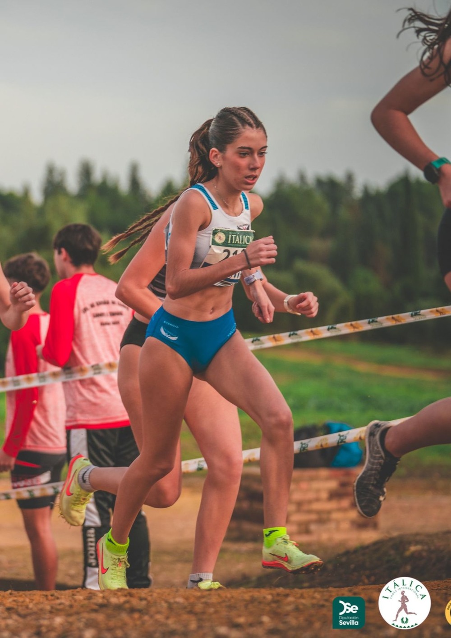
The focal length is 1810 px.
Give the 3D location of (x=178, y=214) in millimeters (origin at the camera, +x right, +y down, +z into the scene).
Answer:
(-186, -418, 7219)

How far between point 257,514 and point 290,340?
8.47 m

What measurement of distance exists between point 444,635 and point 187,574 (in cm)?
1054

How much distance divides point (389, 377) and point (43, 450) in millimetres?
58692

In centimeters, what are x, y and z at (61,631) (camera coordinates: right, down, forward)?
(-54, 104, 599)

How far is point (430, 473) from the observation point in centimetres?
3192

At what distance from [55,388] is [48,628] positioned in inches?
214

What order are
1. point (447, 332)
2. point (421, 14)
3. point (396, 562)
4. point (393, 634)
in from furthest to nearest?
point (447, 332) > point (396, 562) > point (421, 14) > point (393, 634)

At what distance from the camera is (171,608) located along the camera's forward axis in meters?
6.41

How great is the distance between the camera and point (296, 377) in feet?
226

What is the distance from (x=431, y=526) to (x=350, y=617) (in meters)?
14.5

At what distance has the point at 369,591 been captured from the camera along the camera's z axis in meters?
6.69

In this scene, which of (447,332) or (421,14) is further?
(447,332)

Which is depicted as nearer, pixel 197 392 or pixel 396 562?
pixel 197 392

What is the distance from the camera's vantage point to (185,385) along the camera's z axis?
7.34 metres

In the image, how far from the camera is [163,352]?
733 cm

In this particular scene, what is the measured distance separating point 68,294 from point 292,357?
67451 mm

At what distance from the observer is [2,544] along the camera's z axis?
19594 mm

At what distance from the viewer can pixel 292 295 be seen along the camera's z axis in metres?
8.31

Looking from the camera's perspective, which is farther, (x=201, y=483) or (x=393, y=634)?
(x=201, y=483)

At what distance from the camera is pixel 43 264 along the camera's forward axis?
11.7 meters

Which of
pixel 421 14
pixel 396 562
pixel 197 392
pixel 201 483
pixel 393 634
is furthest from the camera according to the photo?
pixel 201 483

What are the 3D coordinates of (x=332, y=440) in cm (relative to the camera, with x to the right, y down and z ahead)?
(58, 66, 977)
